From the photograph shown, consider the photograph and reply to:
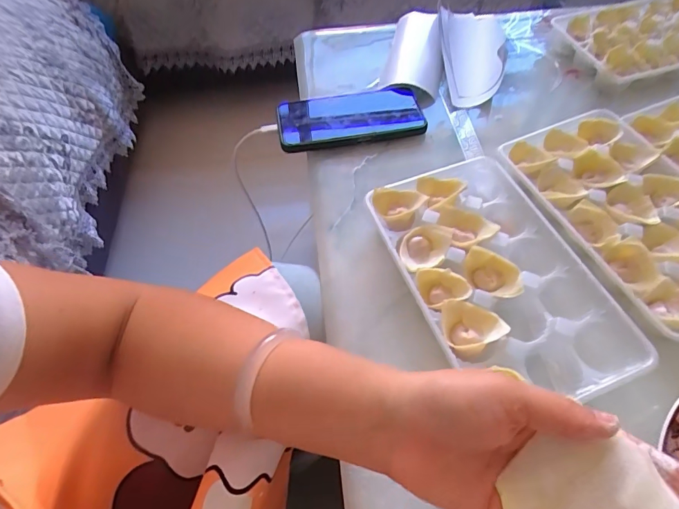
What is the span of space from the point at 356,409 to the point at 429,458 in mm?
44

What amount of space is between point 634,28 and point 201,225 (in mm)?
1138

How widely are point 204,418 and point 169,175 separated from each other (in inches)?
47.89

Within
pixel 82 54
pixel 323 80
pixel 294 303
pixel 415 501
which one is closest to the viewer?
pixel 415 501

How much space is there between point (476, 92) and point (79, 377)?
0.489m

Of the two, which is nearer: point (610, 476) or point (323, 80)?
point (610, 476)

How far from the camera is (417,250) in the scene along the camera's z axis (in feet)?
1.171

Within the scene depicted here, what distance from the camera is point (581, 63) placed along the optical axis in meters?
0.514

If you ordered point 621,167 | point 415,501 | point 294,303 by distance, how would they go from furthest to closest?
point 621,167 → point 294,303 → point 415,501

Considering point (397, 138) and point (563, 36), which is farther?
point (563, 36)

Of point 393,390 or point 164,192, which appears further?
point 164,192

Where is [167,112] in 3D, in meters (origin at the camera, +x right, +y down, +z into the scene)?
(-0.549, -0.454, 1.314)

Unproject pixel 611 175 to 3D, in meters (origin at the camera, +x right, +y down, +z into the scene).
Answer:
(0.261, -0.076, 0.394)

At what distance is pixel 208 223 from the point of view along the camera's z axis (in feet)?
4.259

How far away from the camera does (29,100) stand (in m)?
0.665

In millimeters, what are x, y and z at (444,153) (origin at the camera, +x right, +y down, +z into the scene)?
(118, -115, 465)

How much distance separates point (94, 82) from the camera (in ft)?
2.744

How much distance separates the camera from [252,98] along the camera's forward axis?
3.773 feet

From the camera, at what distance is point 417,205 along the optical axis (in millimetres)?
376

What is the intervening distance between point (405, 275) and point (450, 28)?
40.0 cm

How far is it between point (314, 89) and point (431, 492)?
1.777ft

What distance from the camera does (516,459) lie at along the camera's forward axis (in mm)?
221

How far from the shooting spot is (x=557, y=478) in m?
0.211
